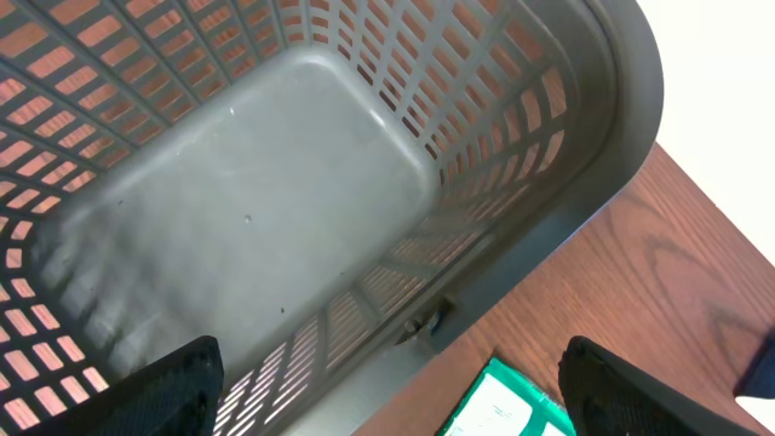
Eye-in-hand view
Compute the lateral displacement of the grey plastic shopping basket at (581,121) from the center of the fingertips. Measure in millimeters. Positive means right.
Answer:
107
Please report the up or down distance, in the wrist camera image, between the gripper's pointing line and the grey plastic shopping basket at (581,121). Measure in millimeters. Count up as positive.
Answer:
25
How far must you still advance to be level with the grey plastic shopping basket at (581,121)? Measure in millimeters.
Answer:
148
